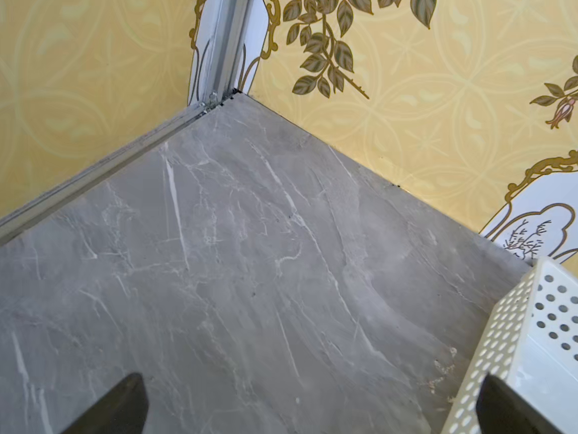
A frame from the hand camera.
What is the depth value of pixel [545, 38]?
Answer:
around 372 mm
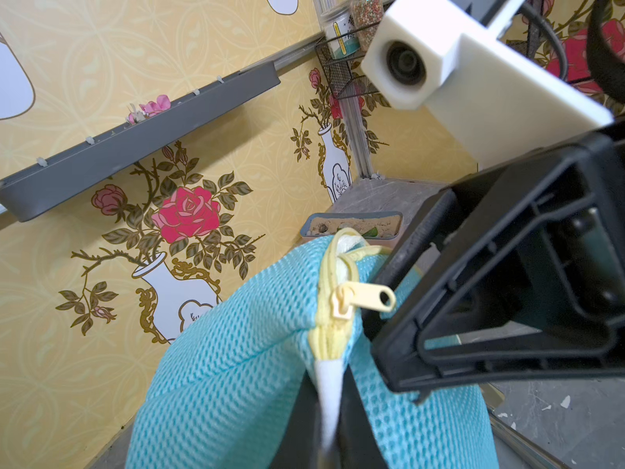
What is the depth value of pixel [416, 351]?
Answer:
around 77 mm
